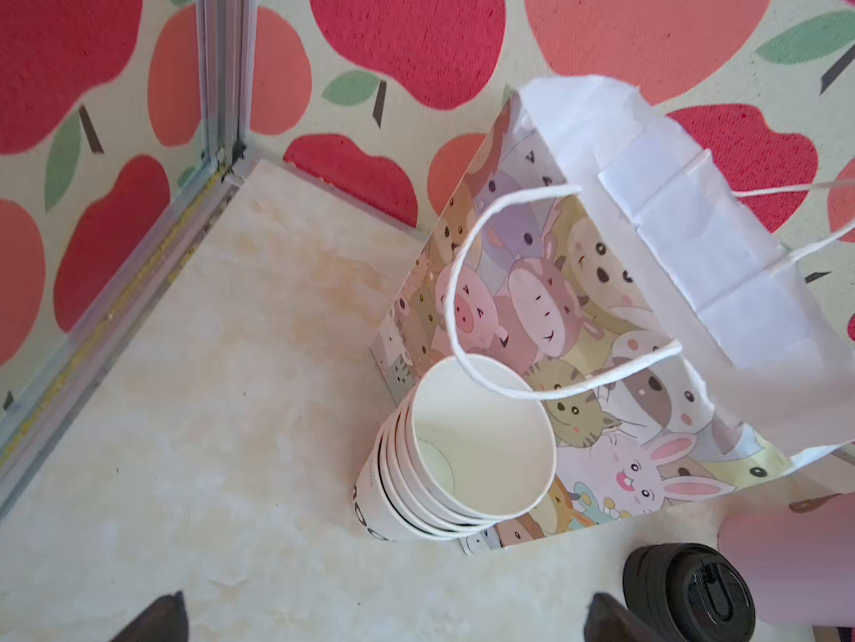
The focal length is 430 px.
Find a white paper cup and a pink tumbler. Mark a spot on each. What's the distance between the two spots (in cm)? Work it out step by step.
White paper cup: at (460, 521), depth ≈ 23.6 cm
Pink tumbler: at (828, 563), depth ≈ 38.7 cm
Gap in the image plane ≈ 36.7 cm
Depth gap = 38.7 − 23.6 = 15.1 cm
Straight-line distance = √(gap in the image plane² + depth gap²) = √(36.7² + 15.1²) = 39.7 cm
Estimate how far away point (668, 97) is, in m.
0.388
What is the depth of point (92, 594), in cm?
29.1
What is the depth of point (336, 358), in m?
0.426
